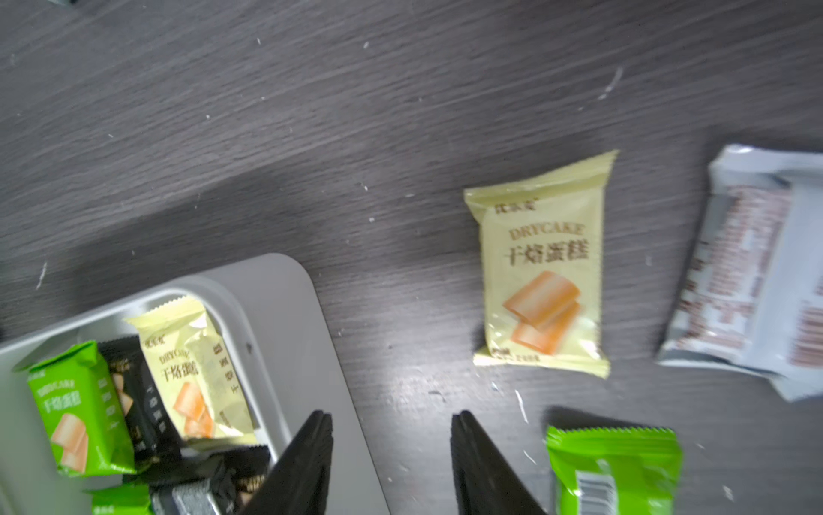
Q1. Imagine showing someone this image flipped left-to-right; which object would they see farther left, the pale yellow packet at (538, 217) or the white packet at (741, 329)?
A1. The white packet.

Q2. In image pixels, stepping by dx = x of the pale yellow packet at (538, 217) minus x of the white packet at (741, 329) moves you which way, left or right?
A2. Left.

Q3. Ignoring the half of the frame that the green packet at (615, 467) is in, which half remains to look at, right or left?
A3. Left.

